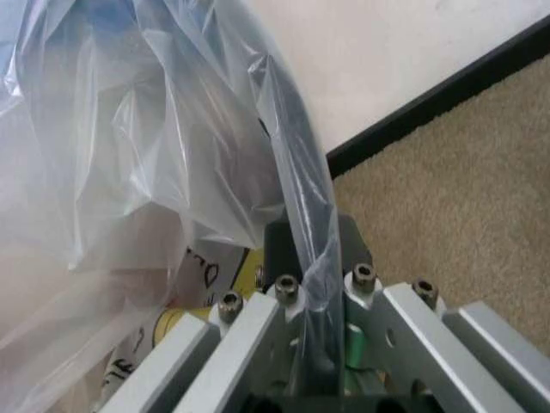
The spot at [425, 211] and the spot at [544, 324]: which one is nearer to the camera? Reply in plain English.
Answer:
The spot at [544, 324] is nearer the lens.
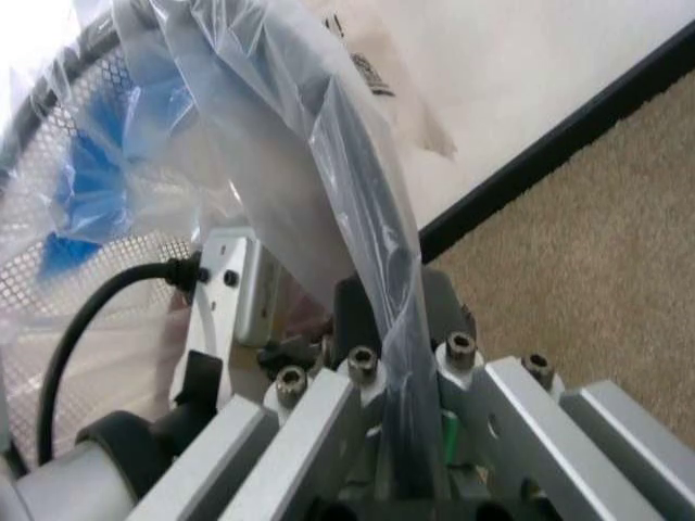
The spot at [110, 215] and the spot at [666, 58]: which one is nearer to the camera? Reply in plain English.
Answer:
The spot at [110, 215] is nearer the lens.
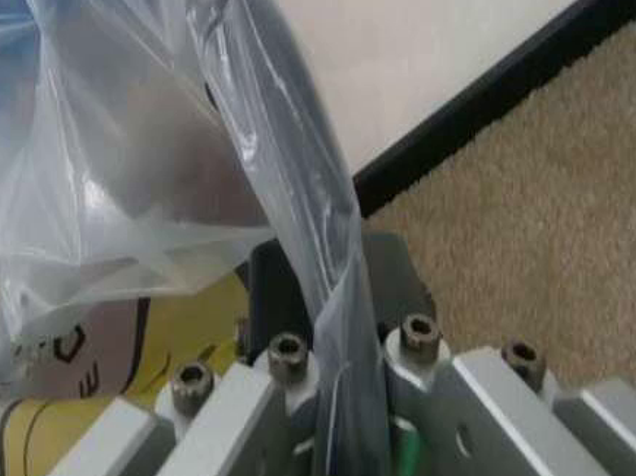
The spot at [486, 259] and the spot at [392, 403]: which one is nearer to the camera? Reply in plain English.
Answer:
The spot at [392, 403] is nearer the lens.
